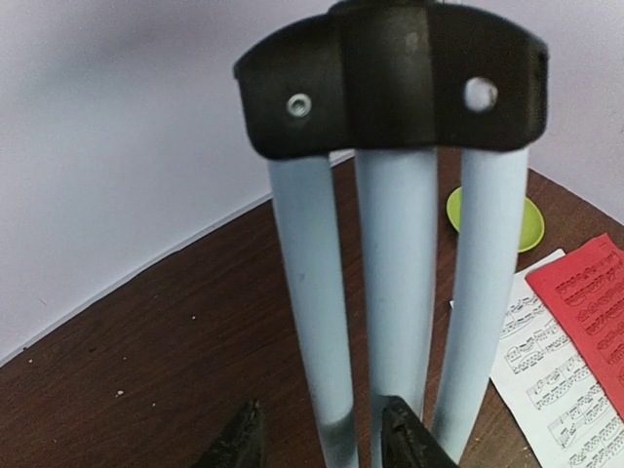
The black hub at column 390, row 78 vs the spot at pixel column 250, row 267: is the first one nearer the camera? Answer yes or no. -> yes
